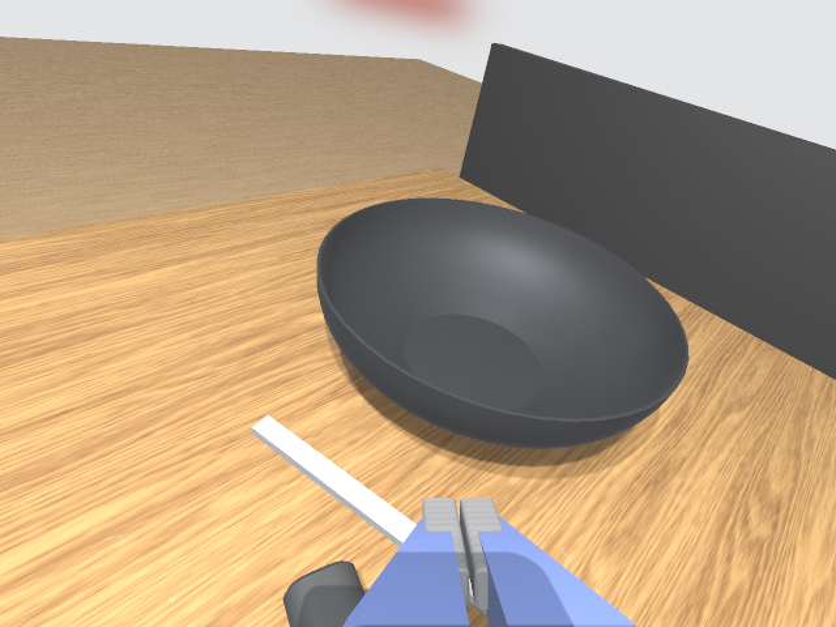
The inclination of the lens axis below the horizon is 36°.
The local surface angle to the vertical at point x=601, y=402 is 51°.
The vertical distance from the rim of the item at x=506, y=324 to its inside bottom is 2.8 inches.
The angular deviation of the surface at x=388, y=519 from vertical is 90°.
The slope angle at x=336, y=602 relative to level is 0°.
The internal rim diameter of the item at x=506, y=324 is 9.0 inches.
